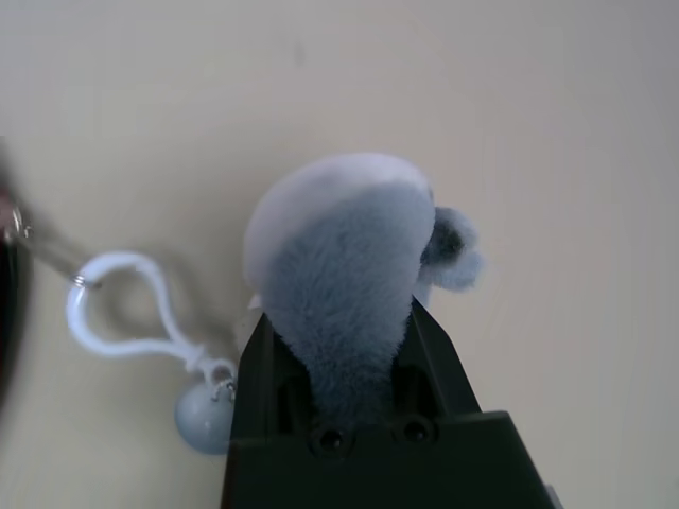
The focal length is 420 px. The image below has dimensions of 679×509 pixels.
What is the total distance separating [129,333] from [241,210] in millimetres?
54

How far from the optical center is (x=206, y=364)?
142 mm

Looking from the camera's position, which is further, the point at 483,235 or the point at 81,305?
the point at 483,235

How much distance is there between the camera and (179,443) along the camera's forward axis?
5.51 inches

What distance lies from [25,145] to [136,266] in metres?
0.047

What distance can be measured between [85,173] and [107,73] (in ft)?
0.104

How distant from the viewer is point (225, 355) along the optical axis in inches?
5.72

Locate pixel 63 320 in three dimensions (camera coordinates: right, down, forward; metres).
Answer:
(-0.083, 0.020, 0.126)

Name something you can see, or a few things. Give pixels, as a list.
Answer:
- small fluffy grey-white pouch (340, 256)

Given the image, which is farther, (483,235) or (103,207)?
(483,235)

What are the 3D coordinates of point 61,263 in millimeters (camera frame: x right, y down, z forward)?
(-83, 3, 125)

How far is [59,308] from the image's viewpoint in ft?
0.414

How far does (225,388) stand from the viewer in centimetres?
14.3

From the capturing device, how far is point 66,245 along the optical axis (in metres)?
0.126

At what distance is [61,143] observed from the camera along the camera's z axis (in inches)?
4.89

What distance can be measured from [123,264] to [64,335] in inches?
1.08

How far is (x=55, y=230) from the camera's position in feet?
0.408
